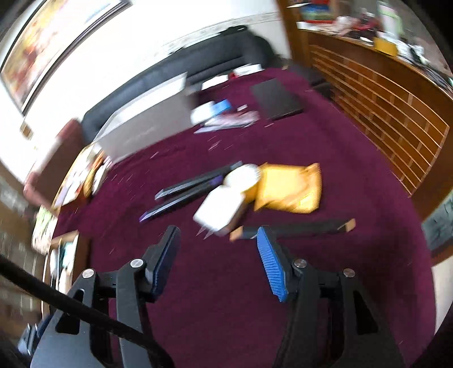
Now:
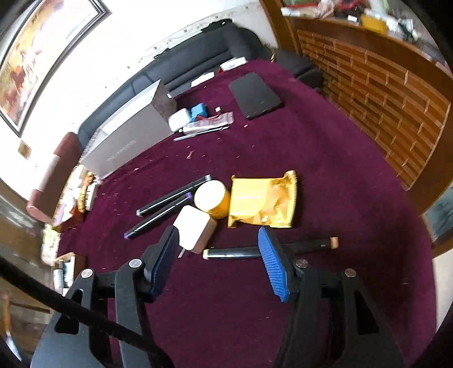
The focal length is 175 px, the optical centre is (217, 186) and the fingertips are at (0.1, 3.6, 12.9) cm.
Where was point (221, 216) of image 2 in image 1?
[249, 200]
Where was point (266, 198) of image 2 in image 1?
[293, 185]
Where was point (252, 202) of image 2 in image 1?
[280, 187]
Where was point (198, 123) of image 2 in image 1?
[223, 118]
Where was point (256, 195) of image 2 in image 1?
[284, 182]
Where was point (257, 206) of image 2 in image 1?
[285, 191]
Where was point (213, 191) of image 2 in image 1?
[246, 175]
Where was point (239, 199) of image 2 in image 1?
[270, 184]
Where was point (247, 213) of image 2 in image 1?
[275, 197]
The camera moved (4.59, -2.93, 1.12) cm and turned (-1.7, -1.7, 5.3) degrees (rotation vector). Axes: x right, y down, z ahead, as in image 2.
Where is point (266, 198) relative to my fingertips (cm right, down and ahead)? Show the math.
Match in image 1: (293, 185)
Lens distortion: too large to triangulate
Depth by eye ≈ 17.8 cm
Right of the camera = (x − centre x) × depth / focal length = (266 − 217) × 17.8 / 175 = 5.0 cm
Down from the camera = (y − centre y) × depth / focal length = (198 − 186) × 17.8 / 175 = 1.2 cm
Offset = (right, down, depth) − fingertips = (5.0, 1.2, 17.8) − (0.1, 3.6, 12.9) = (4.9, -2.4, 4.9) cm
Would the fingertips close on that exact spot? no
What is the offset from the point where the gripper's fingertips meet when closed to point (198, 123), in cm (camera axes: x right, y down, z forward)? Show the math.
Match in image 1: (223, 118)
Lens distortion: small
Without the rotation = (223, 118) rotated by (1.7, 1.7, -5.3) degrees = (222, 111)
Parallax in x = 222 − 198 = 24 px
Pixels from centre = 222 − 217 = 5 px
Depth = (focal length × move right − pixels from centre × move ahead) / parallax = (175 × 4.59 − 5 × 1.12) / 24 = (803.25 − 5.6) / 24 = 797.65 / 24 = 33.2 cm
Right of the camera ≈ -3.8 cm
Down from the camera ≈ -12.5 cm
Offset = (right, down, depth) − fingertips = (-3.8, -12.5, 33.2) − (0.1, 3.6, 12.9) = (-3.9, -16.1, 20.3) cm
Would the fingertips close on that exact spot? no
